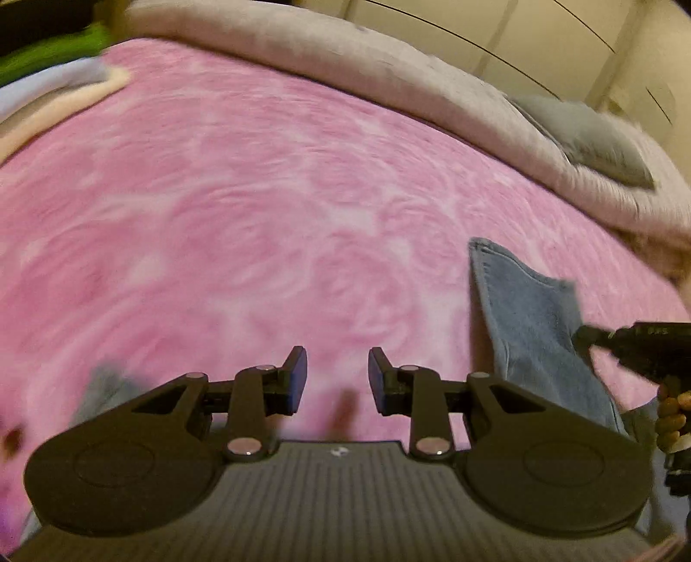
Do you think the surface at (501, 24) or the pink blanket at (259, 208) is closer to the camera?
pink blanket at (259, 208)

Is the blue cloth at (531, 329) nearer to the camera than the grey pillow at (592, 143), or the other way round?
blue cloth

From where this photo was taken, how far away is the surface at (92, 161)? Give it in centimetres. Digits only.
23

